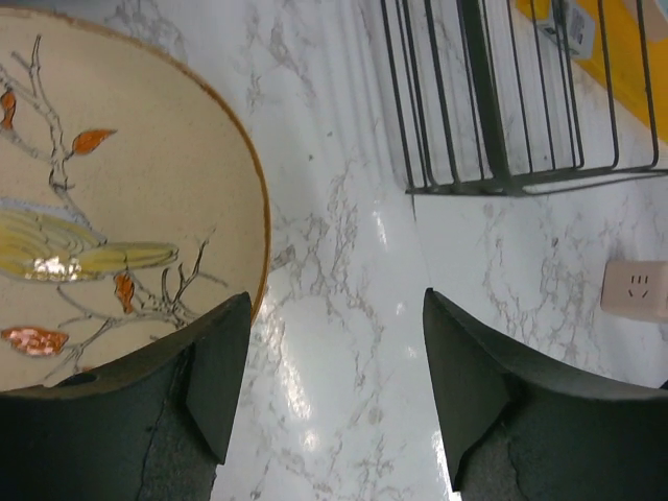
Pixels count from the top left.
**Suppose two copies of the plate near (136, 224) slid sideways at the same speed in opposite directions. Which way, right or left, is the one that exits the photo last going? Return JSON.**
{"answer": "right"}

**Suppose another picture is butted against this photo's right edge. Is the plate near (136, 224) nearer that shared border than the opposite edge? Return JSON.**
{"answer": "no"}

